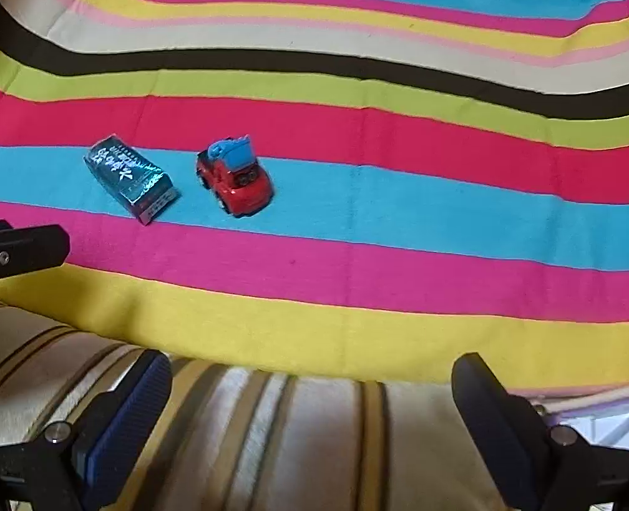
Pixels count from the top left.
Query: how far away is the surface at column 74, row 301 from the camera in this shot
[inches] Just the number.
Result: 8.2
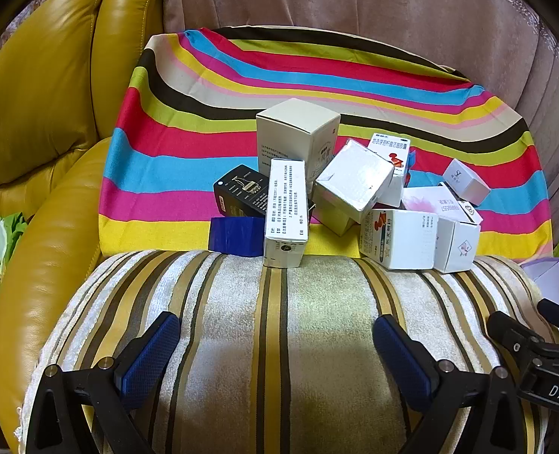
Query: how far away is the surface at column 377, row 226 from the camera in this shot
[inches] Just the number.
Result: 6.4
